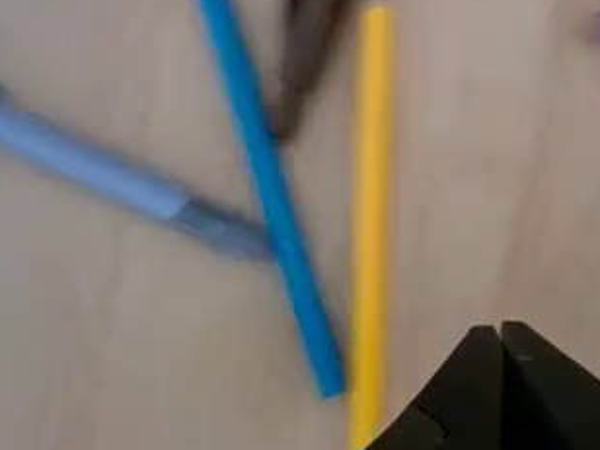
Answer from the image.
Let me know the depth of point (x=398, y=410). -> 15.0 cm
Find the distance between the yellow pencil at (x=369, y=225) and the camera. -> 15.4 cm
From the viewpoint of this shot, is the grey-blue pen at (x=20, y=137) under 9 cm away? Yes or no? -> no
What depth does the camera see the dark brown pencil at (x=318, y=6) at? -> 15.8 cm
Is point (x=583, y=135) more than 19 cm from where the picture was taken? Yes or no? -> no
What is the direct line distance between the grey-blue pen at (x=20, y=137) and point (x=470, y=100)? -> 10.8 cm
